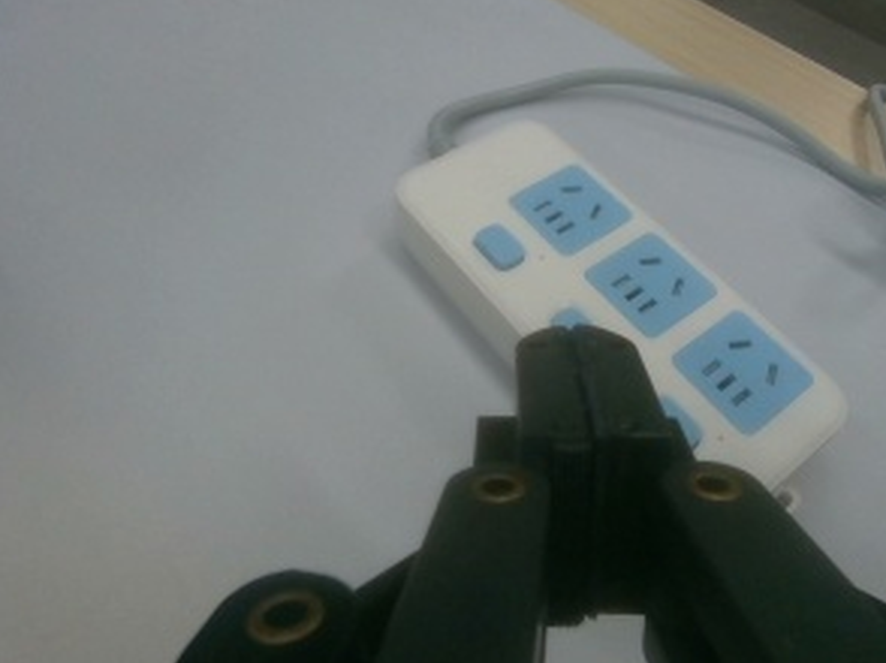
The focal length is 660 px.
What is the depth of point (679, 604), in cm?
6.8
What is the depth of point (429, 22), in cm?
34.8
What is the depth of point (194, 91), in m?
0.308
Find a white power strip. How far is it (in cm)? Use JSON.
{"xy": [537, 245], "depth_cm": 23.0}
